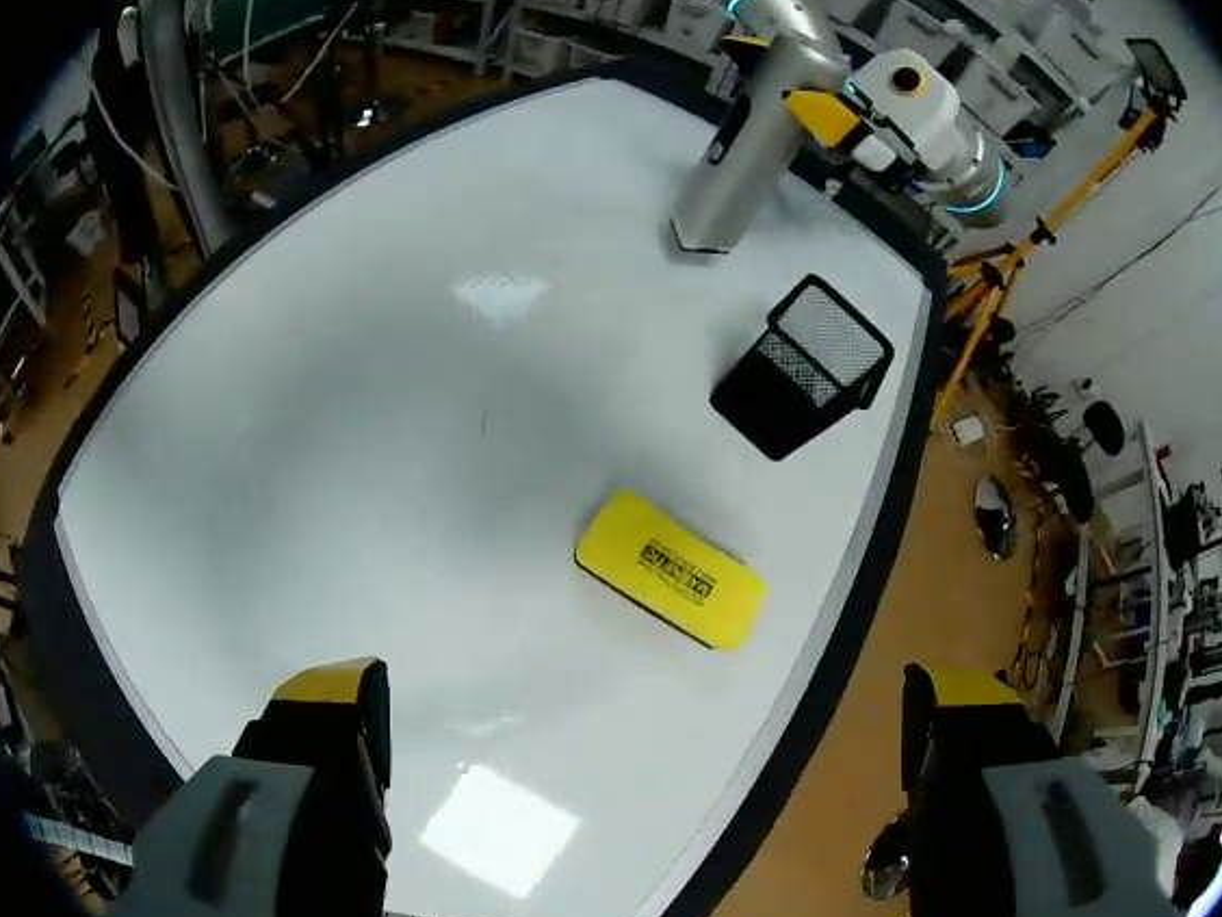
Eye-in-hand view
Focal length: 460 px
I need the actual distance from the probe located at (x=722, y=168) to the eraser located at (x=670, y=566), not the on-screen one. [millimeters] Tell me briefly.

I get 255 mm.

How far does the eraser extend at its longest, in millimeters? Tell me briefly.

Somewhere around 111 mm.

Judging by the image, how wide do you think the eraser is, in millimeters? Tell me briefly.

Approximately 51 mm.

